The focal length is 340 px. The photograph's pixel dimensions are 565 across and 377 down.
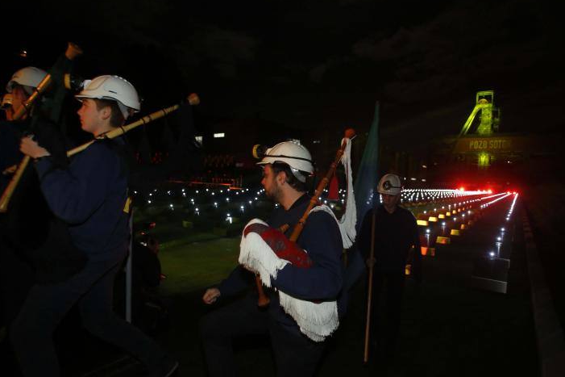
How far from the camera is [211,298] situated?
2.58m

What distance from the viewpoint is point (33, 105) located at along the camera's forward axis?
91.9 inches

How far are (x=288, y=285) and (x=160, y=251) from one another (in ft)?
24.0

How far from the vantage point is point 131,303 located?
384 centimetres

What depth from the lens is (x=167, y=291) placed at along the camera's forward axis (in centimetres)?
584

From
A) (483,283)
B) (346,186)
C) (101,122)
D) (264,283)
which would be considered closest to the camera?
(264,283)

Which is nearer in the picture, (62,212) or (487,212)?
(62,212)

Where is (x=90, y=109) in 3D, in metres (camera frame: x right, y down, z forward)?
(-1.33, -0.55, 2.41)

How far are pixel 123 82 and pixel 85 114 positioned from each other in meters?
0.34

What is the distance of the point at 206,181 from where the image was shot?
25096mm

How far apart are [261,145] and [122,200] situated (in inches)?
41.9

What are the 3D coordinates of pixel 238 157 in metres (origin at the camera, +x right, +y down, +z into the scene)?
(-6.03, -4.18, 46.52)

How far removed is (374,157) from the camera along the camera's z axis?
167 inches

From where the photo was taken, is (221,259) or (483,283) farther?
(221,259)

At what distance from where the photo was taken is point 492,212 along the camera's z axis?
16147mm

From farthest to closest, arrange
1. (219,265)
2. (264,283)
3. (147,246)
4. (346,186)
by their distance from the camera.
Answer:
1. (219,265)
2. (147,246)
3. (346,186)
4. (264,283)

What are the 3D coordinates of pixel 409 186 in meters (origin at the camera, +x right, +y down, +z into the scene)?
(15.33, -0.28, 40.04)

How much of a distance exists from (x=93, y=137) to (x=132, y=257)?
1.83 meters

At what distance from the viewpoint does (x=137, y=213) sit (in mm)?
12405

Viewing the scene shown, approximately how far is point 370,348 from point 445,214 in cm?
1076

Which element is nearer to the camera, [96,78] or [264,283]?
[264,283]

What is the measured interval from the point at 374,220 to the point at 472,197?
2699cm

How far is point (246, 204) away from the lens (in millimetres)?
13777
